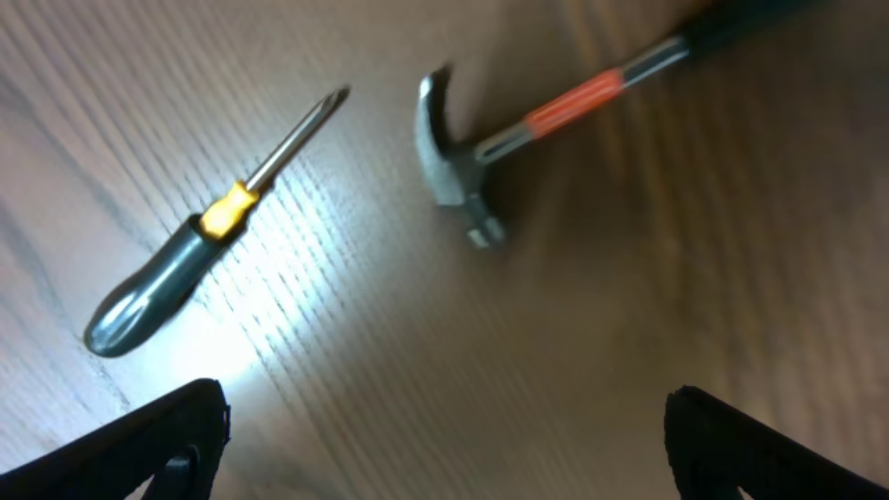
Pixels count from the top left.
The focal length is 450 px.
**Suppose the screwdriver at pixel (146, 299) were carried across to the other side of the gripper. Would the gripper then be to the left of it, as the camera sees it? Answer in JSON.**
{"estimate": "yes"}

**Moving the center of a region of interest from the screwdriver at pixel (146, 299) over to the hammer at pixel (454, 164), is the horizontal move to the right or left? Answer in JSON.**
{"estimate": "right"}

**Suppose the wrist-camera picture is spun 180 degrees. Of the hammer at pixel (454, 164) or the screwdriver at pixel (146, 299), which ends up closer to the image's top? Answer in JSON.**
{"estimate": "the screwdriver"}

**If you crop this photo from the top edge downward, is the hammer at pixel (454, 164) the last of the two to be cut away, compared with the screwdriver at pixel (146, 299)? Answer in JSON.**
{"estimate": "no"}

